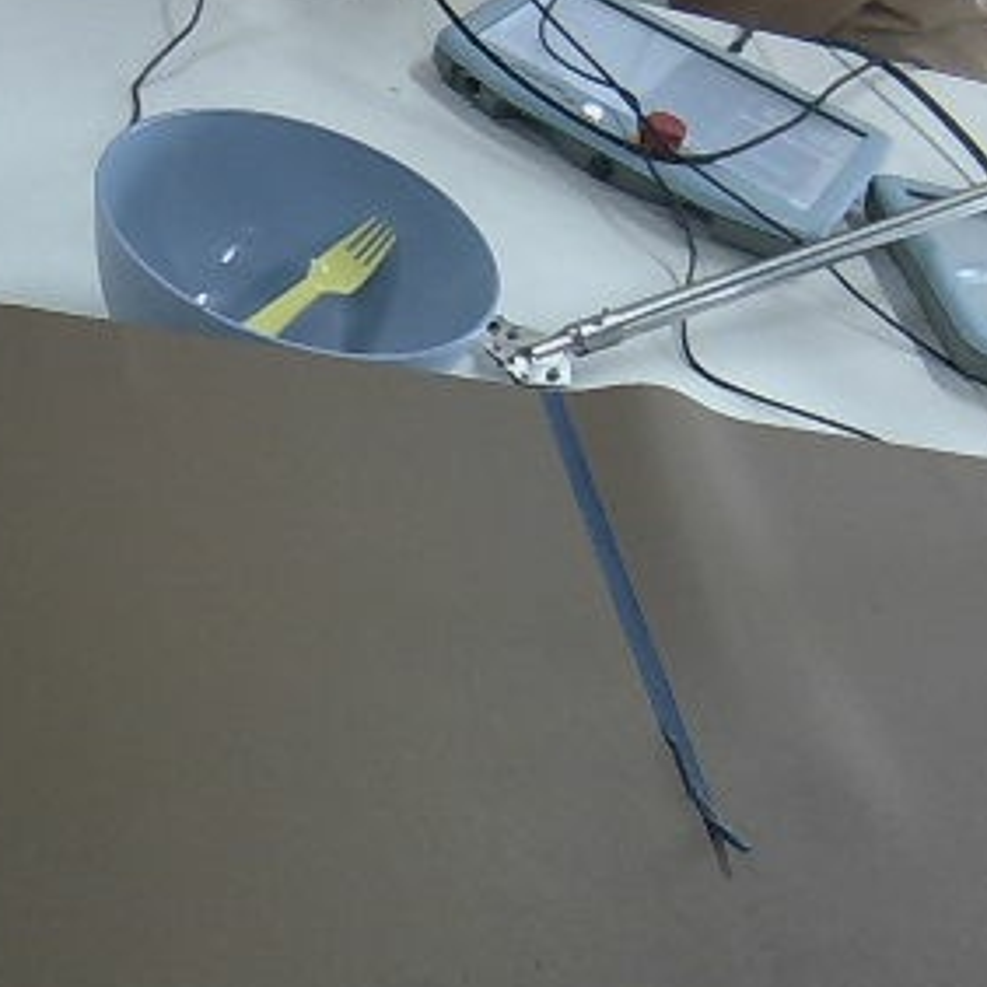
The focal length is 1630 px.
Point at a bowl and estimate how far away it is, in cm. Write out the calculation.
Pixel: (218, 201)
Opposite edges: (95, 199), (495, 267)
Span in pixels = √((495 - 95)² + (267 - 199)²) = 406 px
True span ≈ 19.4 cm
Depth = focal length · true span / span in pixels = 1630 · 19.4 / 406 = 77.9 cm
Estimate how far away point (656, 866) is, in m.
0.54
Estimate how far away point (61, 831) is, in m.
0.48
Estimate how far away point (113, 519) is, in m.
0.58
